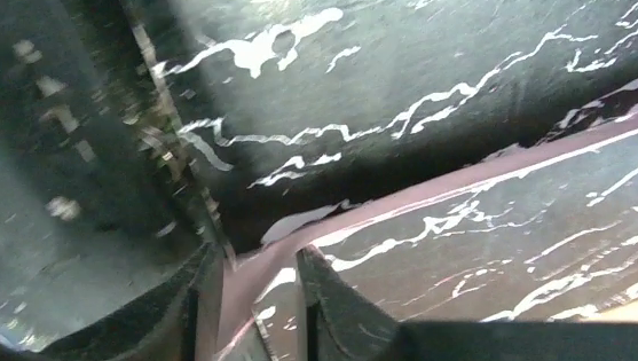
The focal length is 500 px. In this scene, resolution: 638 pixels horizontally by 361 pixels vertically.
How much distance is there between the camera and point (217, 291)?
132mm

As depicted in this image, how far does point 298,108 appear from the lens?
0.131m

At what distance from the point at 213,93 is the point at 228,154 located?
0.064 ft

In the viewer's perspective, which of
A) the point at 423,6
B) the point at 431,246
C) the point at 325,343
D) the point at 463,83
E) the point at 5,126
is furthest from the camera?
the point at 431,246

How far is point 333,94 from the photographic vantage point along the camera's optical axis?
13.3 cm

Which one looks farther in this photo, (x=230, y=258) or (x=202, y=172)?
(x=230, y=258)

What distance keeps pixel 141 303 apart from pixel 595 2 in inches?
5.77

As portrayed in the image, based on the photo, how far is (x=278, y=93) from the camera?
0.125 metres

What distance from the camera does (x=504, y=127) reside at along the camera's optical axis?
0.170 m

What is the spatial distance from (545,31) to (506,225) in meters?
0.092

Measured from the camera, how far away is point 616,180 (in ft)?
0.747

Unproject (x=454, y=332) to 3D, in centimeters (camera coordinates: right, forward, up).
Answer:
(0.9, 3.4, -1.0)

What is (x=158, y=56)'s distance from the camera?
0.106m

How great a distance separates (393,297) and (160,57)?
15.2 centimetres

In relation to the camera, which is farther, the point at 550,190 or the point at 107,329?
the point at 550,190

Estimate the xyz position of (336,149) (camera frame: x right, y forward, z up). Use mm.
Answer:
(5, 146, 9)

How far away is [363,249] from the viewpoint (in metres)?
0.186

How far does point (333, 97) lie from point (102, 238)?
2.98 inches

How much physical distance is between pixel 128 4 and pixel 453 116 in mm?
100

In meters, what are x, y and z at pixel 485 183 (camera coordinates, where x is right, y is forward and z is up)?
(0.061, 0.188, -0.001)

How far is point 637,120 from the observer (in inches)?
7.88

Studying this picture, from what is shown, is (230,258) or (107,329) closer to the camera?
(107,329)

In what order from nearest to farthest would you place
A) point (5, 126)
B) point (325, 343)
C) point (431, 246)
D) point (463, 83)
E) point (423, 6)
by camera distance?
point (325, 343) < point (5, 126) < point (423, 6) < point (463, 83) < point (431, 246)
